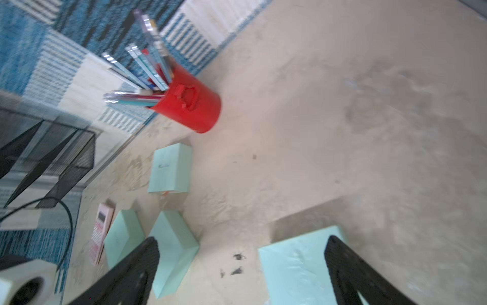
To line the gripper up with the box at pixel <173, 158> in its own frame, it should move 14.3 centimeters to the left and 8.5 centimeters down.
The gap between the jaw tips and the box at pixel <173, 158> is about 30.4 centimeters.
